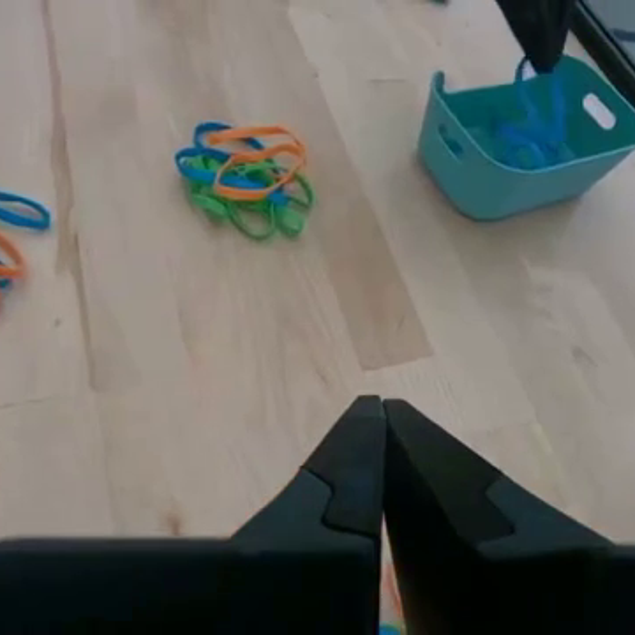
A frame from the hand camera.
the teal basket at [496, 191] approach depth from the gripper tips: 282 mm
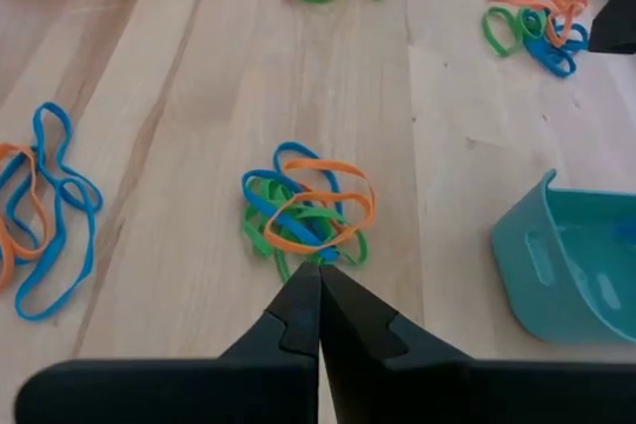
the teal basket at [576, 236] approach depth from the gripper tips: 163 mm
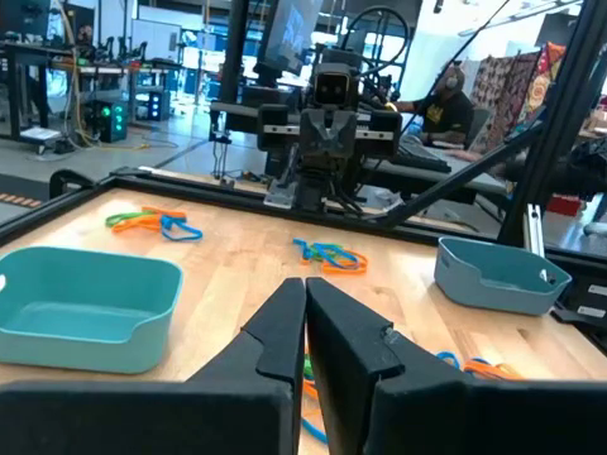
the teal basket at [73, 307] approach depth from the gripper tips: 241 mm
